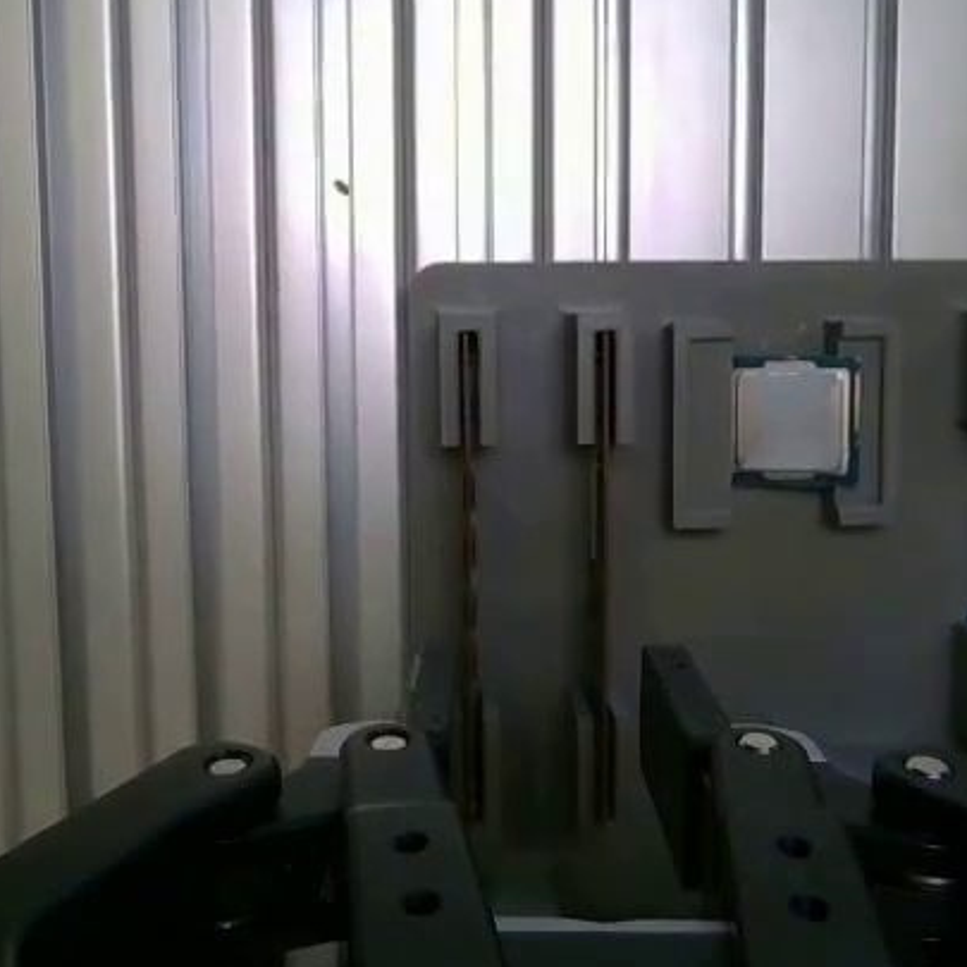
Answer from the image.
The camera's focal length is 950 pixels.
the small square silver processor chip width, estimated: 3.2 cm
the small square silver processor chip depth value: 26.2 cm
